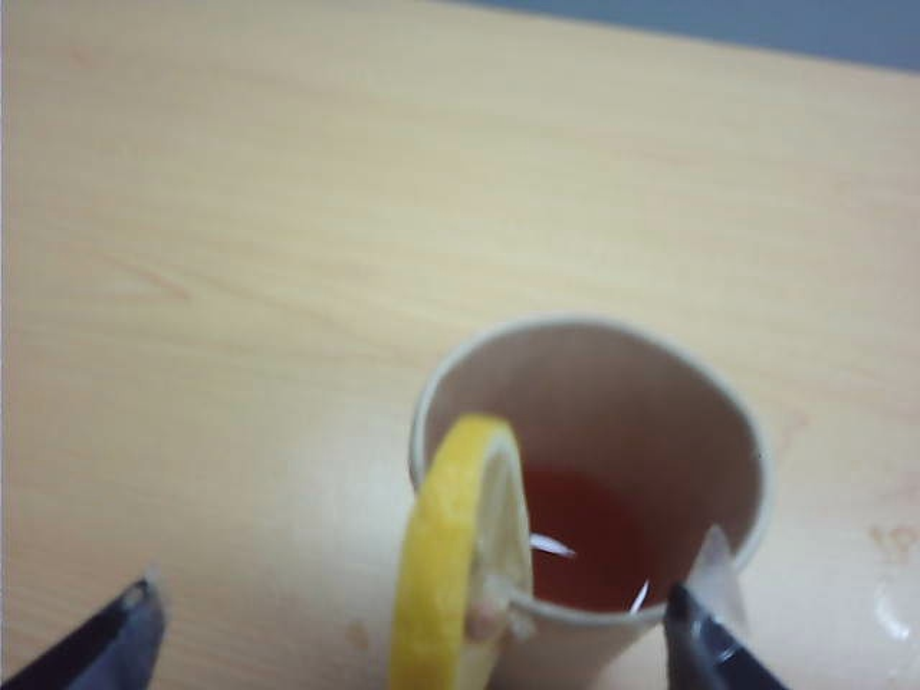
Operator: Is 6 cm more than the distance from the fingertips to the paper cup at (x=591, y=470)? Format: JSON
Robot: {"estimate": false}
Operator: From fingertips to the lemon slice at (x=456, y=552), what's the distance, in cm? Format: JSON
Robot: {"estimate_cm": 1.2}
